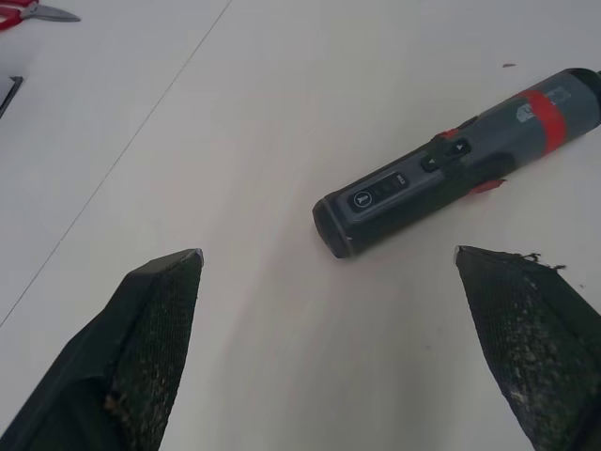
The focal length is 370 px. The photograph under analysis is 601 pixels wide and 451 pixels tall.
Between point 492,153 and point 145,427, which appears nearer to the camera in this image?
point 145,427

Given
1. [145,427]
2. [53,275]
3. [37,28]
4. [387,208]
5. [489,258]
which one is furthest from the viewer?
[37,28]

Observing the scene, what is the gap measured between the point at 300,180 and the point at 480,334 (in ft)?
0.461

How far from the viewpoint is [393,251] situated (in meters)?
0.179

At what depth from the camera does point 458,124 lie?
0.199m

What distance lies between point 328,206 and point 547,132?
10.4cm

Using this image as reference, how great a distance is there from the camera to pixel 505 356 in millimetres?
78

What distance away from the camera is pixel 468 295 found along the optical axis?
3.86 inches

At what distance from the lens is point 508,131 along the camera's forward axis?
16.4 cm

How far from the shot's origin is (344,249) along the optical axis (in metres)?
0.169

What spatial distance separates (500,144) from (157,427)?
6.59 inches

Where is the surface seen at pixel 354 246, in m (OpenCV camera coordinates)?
(0.024, 0.009, 0.168)

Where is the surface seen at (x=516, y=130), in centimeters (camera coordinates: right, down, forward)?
(9.6, -4.4, 16.4)

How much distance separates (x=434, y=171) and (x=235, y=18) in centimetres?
23.5

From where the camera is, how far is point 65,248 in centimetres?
26.0

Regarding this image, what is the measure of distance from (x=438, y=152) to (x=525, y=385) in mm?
117

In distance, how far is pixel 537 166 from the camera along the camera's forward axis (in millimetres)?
181

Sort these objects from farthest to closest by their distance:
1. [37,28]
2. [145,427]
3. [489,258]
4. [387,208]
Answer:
[37,28] > [387,208] > [489,258] > [145,427]

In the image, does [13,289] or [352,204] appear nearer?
[352,204]

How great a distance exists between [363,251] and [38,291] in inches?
8.83

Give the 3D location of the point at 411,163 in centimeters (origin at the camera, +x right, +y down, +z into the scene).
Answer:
(5.0, -2.9, 16.8)

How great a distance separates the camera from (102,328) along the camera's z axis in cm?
6.2

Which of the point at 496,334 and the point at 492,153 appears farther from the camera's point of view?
the point at 492,153
